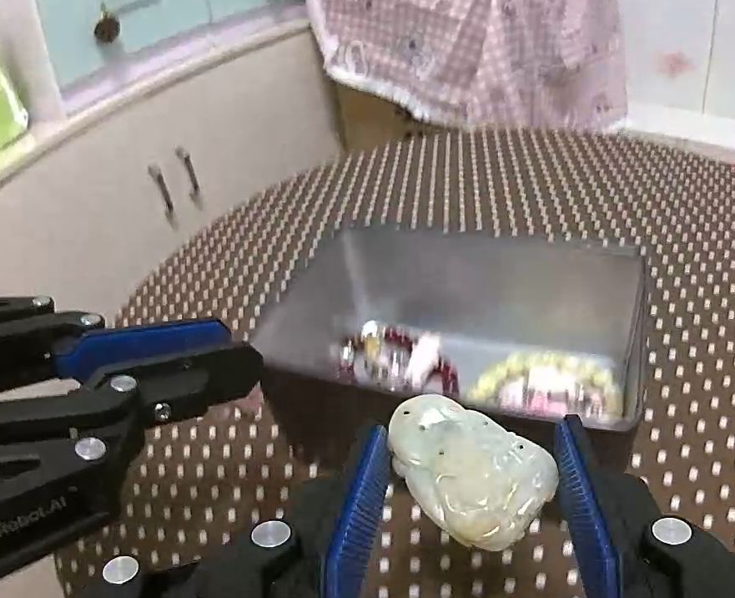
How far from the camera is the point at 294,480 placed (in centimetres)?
22.4

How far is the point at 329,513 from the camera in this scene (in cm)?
8.7

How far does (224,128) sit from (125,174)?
0.247 m

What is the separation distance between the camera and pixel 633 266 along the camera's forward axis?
19.3cm

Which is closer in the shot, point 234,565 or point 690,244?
point 234,565

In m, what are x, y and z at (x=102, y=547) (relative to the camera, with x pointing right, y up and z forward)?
(-0.137, -0.117, 0.209)

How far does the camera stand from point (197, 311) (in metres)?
0.345

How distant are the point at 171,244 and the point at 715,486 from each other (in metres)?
0.957

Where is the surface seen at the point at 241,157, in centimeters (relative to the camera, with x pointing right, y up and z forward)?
(-27.3, 29.5, 104.5)

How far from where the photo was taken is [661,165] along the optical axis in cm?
39.3

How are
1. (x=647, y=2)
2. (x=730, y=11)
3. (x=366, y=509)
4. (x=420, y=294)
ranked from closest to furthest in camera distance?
(x=366, y=509) < (x=420, y=294) < (x=730, y=11) < (x=647, y=2)

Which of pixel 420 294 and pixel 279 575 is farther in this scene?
pixel 420 294

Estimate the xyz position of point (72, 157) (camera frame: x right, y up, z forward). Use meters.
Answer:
(-0.500, 0.231, 0.737)

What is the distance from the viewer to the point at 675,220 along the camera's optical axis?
325 mm

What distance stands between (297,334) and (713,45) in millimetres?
1641

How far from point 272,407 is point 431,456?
0.107 metres

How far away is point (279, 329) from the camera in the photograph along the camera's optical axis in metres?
0.215

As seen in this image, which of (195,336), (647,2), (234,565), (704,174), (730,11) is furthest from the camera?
(647,2)

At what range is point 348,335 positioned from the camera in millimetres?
267

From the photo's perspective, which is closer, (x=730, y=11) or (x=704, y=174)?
(x=704, y=174)

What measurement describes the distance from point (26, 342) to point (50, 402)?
0.051 m

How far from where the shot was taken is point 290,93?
111.1 cm

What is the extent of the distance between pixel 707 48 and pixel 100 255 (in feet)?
5.547
